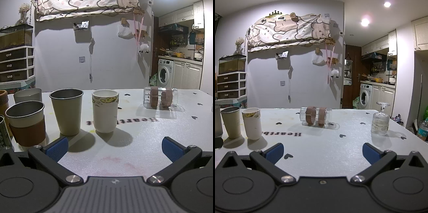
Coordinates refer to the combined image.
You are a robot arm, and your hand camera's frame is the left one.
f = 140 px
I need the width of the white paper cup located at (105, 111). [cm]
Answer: Just about 5.7 cm.
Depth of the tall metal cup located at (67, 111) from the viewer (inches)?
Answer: Looks like 11.7 in.
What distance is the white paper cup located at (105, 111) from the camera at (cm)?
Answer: Somewhere near 31.5 cm.
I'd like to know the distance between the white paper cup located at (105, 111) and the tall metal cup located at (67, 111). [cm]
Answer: About 8.5 cm.
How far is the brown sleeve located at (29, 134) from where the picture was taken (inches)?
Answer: I'd say 8.4 in.
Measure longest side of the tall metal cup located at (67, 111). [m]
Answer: Maybe 0.117 m.
